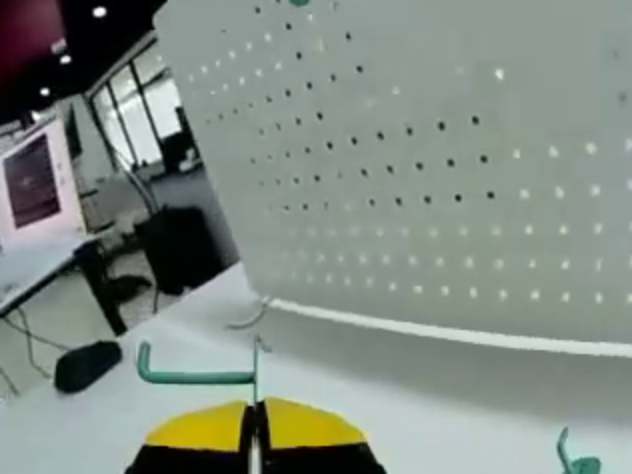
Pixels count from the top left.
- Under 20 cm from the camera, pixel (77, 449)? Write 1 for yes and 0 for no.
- 0
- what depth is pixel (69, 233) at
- approximately 68.4 cm
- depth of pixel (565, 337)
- approximately 27.6 cm
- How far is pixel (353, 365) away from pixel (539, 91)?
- approximately 26.4 cm
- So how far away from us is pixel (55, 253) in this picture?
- approximately 65.7 cm
